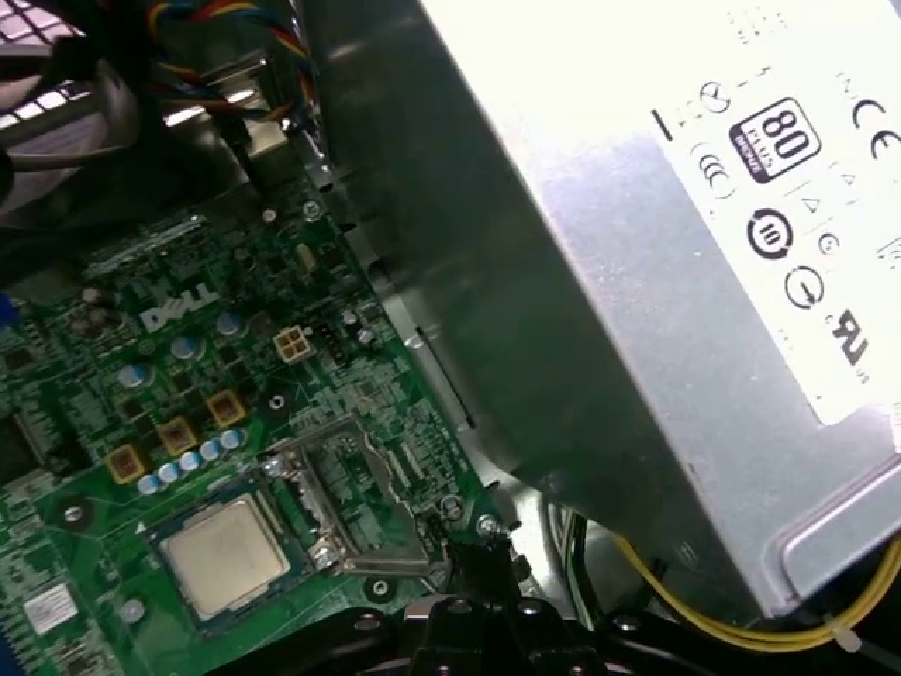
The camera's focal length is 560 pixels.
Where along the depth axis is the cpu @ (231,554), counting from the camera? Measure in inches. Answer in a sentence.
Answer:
Seen from the camera, the cpu @ (231,554) lies at a depth of 7.4 in.
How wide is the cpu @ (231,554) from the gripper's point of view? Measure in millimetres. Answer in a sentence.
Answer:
Side to side, the width of the cpu @ (231,554) is about 34 mm.
